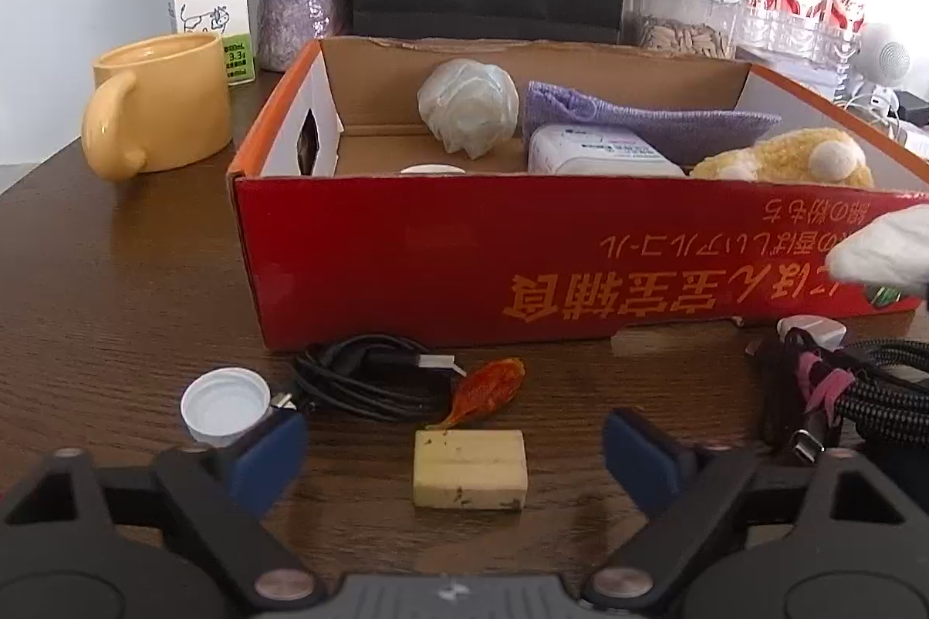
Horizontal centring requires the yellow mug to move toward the right.
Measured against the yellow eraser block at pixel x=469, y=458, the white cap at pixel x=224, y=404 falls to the left in the image.
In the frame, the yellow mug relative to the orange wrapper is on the left.
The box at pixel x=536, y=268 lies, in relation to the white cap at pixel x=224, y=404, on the right side of it in the image.
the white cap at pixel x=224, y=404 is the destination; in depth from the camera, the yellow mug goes closer
